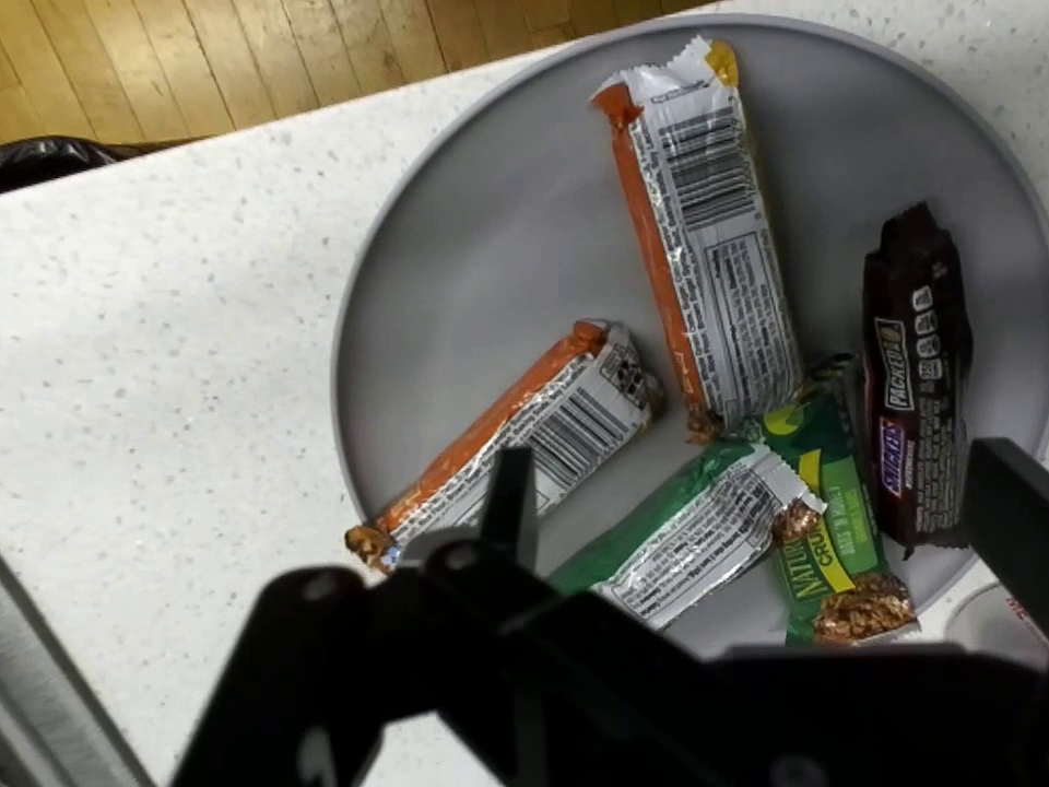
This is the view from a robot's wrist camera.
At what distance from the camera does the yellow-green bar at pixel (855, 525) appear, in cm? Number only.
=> 29.3
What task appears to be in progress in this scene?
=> Handling snack bars on a plate
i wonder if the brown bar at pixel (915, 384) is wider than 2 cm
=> yes
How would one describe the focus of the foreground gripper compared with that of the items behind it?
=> Gripper blurred, items behind it sharper
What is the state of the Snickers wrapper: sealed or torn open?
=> The Snickers wrapper appears to be sealed.
